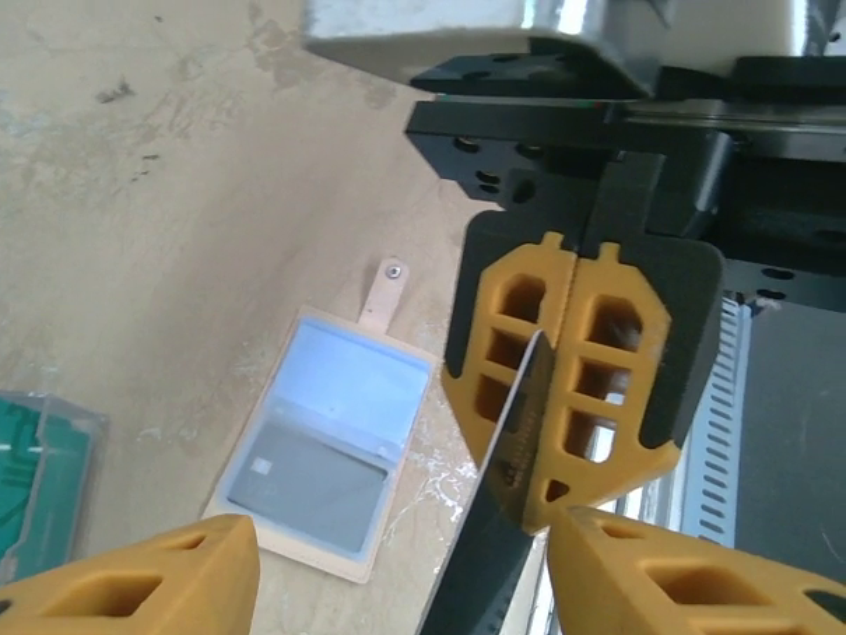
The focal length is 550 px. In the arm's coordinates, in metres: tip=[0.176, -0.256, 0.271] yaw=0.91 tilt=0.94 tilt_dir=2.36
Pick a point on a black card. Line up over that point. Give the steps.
Black card: at (490, 560)
Where the gripper would land: (323, 585)
Gap right in the picture ~ 0.021 m
Gap up in the picture ~ -0.003 m
Picture right, in the arm's axes = (cos(yaw), sin(yaw)) = (cos(0.91), sin(0.91)) = (0.614, 0.790)
Picture up, in the arm's axes = (-sin(yaw), cos(yaw)) = (-0.790, 0.614)
Move = gap right * picture right + gap up * picture up = 0.021 * (0.614, 0.790) + (-0.003) * (-0.790, 0.614) = (0.015, 0.015) m
Goal = tip + move = (0.176, -0.256) + (0.015, 0.015) = (0.191, -0.241) m
Distance to move = sqrt(0.015**2 + 0.015**2) = 0.021 m
Lined up already (within 0.02 m)? 0.021 >= 0.02, so no
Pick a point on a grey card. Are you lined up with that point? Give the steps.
Grey card: at (308, 490)
Where the gripper would land: (323, 585)
Gap right in the picture ~ -0.013 m
Gap up in the picture ~ 0.053 m
Picture right, in the arm's axes = (cos(yaw), sin(yaw)) = (cos(0.91), sin(0.91)) = (0.614, 0.790)
Picture up, in the arm's axes = (-sin(yaw), cos(yaw)) = (-0.790, 0.614)
Move = gap right * picture right + gap up * picture up = -0.013 * (0.614, 0.790) + 0.053 * (-0.790, 0.614) = (-0.050, 0.022) m
Goal = tip + move = (0.176, -0.256) + (-0.050, 0.022) = (0.126, -0.234) m
Distance to move = sqrt((-0.050)**2 + 0.022**2) = 0.055 m
Lined up (within 0.02 m)? 0.055 >= 0.02, so no
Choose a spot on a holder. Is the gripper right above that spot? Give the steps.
Holder: at (322, 441)
Where the gripper would land: (323, 585)
Gap right in the picture ~ -0.006 m
Gap up in the picture ~ 0.085 m
Picture right, in the arm's axes = (cos(yaw), sin(yaw)) = (cos(0.91), sin(0.91)) = (0.614, 0.790)
Picture up, in the arm's axes = (-sin(yaw), cos(yaw)) = (-0.790, 0.614)
Move = gap right * picture right + gap up * picture up = -0.006 * (0.614, 0.790) + 0.085 * (-0.790, 0.614) = (-0.071, 0.047) m
Goal = tip + move = (0.176, -0.256) + (-0.071, 0.047) = (0.105, -0.209) m
Distance to move = sqrt((-0.071)**2 + 0.047**2) = 0.085 m
Lined up (within 0.02 m)? 0.085 >= 0.02, so no
